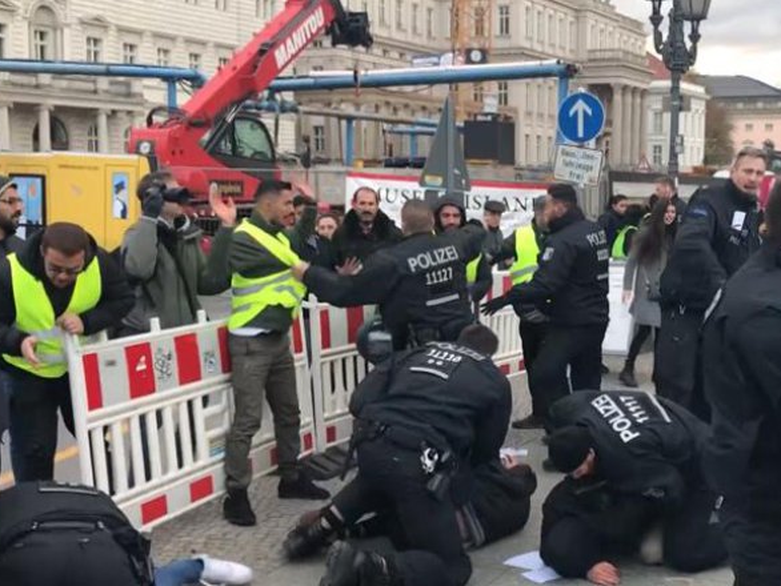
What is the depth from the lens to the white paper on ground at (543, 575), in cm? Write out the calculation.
Edge pixels: (525, 579), (556, 573)
Real size across the view ~ 15.4 cm
Size in pixels = sqrt((556 - 525)**2 + (579 - 573)**2) = 32 px
Focal length ~ 1100 px
Depth = focal length * real size / size in pixels = 1100 * 15.4 / 32 = 529.4 cm
